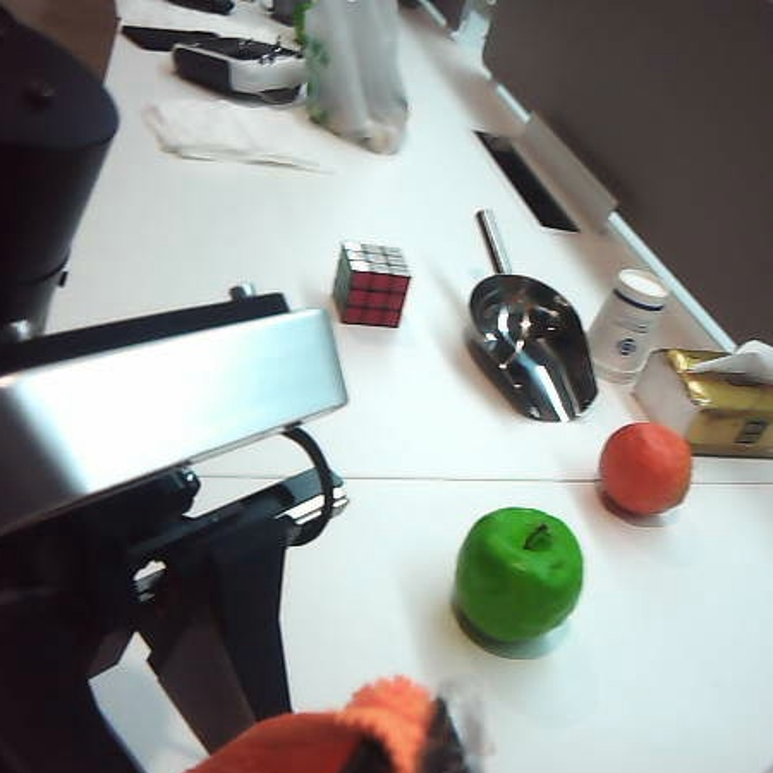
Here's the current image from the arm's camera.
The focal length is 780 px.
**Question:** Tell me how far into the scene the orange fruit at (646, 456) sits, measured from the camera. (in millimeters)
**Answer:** 597

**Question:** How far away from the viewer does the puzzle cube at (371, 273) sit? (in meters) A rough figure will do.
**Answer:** 0.72

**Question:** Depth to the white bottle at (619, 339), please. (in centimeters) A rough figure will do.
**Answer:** 78

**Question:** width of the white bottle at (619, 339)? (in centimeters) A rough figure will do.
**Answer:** 6

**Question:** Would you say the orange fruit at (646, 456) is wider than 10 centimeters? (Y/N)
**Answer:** N

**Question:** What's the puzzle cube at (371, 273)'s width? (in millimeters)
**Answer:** 68

